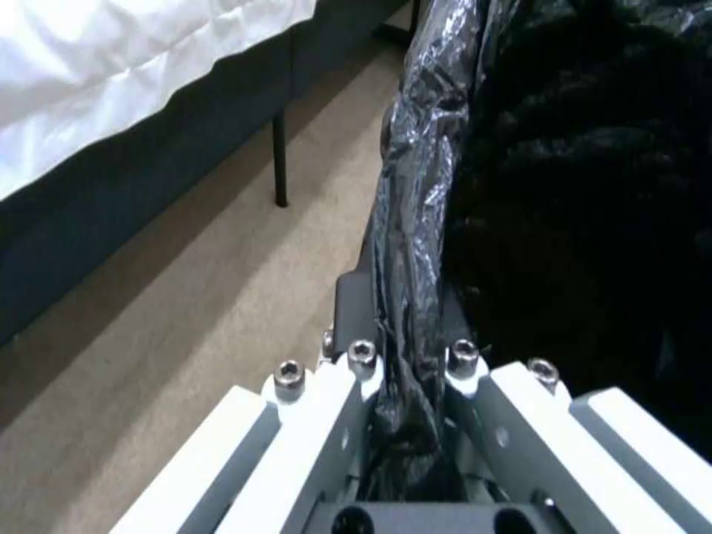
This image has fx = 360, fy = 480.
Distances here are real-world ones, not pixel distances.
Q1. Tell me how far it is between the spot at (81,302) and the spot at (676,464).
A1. about 76.8 cm

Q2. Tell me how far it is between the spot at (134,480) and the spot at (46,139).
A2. about 34.0 cm

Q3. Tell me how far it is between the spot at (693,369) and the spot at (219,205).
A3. about 80.3 cm

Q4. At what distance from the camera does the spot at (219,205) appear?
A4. about 81.5 cm

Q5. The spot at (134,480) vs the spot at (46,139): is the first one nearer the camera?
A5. no

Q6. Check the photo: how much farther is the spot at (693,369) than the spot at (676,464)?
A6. about 12.8 cm

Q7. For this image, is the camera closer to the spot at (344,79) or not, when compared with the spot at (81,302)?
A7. no

